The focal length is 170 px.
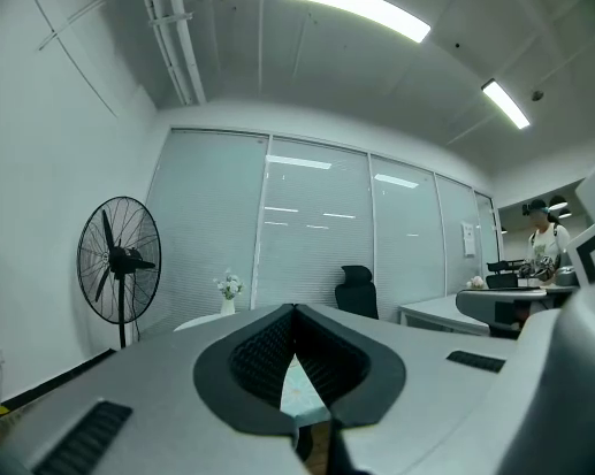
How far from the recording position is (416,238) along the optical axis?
1747 millimetres

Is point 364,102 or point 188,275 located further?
point 364,102

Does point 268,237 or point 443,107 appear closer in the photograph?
point 268,237

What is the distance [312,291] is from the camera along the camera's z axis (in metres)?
1.47

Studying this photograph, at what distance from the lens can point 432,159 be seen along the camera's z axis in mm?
2000

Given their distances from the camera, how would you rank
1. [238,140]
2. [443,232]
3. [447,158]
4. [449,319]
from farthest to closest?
[447,158] > [443,232] > [238,140] > [449,319]

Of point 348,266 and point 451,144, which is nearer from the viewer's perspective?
point 348,266

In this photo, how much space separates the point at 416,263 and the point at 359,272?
31.95 inches

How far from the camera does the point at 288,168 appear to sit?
158.0 cm

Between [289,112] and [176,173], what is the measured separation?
4.496 ft

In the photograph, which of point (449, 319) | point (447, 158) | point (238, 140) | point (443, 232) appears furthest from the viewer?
point (447, 158)

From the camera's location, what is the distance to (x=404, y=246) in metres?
1.70

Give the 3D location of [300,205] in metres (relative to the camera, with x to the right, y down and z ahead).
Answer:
(0.031, -0.292, 1.552)

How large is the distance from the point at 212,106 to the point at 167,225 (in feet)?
4.57

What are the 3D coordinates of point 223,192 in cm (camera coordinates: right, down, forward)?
(-66.0, -39.3, 144.8)

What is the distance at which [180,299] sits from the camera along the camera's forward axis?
127.2cm

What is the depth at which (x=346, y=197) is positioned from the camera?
1649mm

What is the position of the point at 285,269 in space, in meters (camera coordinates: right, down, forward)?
(-0.097, 0.273, 1.457)

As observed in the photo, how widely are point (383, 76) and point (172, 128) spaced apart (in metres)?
2.79

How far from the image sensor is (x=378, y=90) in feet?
6.20

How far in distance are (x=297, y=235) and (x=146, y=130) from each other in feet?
6.39

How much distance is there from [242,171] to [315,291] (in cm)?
126.9

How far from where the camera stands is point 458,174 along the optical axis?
6.896ft
